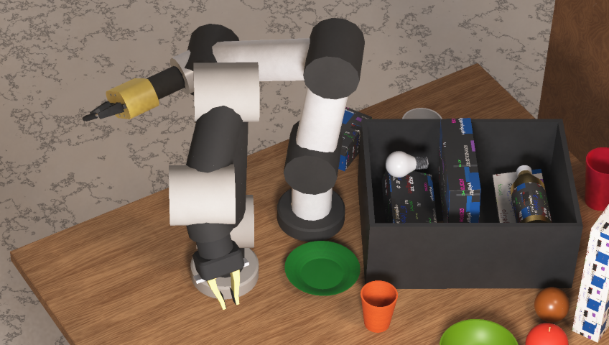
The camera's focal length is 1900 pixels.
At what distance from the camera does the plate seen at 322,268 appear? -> about 369 cm
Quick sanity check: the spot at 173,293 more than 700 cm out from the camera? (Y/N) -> N
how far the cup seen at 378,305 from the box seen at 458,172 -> about 30 cm
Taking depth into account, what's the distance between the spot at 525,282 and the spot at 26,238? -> about 170 cm
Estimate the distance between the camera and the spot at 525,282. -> about 366 cm
